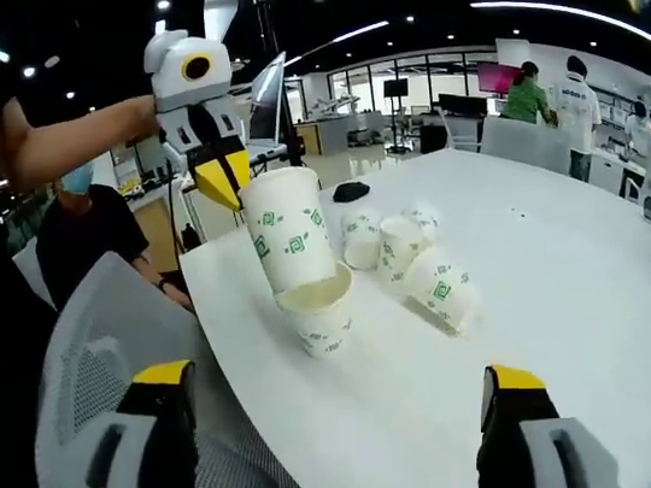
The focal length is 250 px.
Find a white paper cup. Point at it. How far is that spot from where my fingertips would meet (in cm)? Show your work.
Where the fingertips would meet: at (358, 349), depth ≈ 12.8 cm
White paper cup: at (402, 236), depth ≈ 29.6 cm
Forward = object depth - fingertip depth = 29.6 - 12.8 = 16.8 cm
Right of the fingertips ≈ 6.6 cm
Down from the fingertips ≈ -6.7 cm
Straight-line distance = √(forward² + right² + down²) = √(16.8² + 6.6² + (-6.7)²) = 19.3 cm
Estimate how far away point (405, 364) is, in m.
0.23
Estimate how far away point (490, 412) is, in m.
0.07
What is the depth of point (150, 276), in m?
0.77
